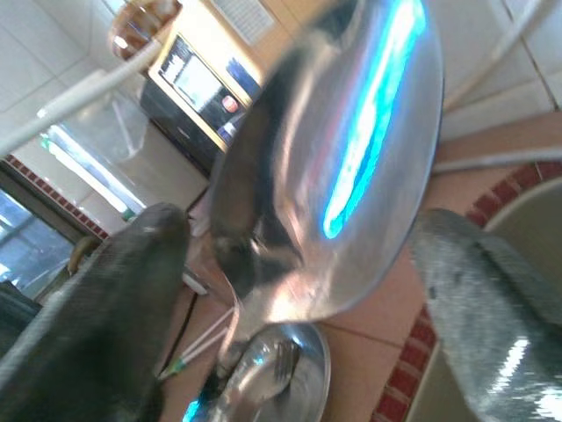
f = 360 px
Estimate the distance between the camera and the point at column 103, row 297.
Depth: 6.1 cm.
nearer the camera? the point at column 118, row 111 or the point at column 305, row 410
Pretty sure it's the point at column 305, row 410.
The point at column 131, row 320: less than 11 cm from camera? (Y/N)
Y
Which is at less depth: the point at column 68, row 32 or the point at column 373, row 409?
The point at column 373, row 409, I think.
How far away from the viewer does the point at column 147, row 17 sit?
The depth is 43.6 cm.
